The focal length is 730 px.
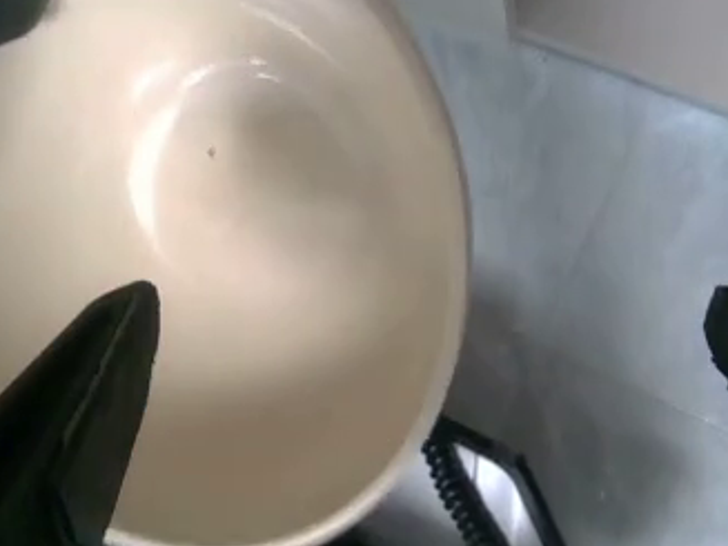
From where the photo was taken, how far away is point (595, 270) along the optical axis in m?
0.726

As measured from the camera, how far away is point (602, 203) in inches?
28.59

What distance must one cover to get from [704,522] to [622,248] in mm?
283

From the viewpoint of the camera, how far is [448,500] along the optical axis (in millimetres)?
491

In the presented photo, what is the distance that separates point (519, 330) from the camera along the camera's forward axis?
0.741 metres

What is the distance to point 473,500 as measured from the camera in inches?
19.33

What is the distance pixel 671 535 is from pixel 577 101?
1.456 feet

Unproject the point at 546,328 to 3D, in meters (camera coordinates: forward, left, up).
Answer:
(0.734, -0.186, -0.057)

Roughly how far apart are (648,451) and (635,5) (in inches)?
16.32

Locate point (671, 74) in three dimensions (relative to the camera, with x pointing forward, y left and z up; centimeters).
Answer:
(60.3, -25.4, 16.3)

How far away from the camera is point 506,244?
2.448 feet

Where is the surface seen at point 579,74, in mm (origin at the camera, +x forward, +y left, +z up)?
(735, -216, 197)

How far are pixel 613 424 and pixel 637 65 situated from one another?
13.46 inches

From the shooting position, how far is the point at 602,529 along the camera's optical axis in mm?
717

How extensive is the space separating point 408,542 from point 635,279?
365mm

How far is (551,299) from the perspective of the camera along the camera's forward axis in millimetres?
734

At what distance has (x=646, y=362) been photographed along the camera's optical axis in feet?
2.333
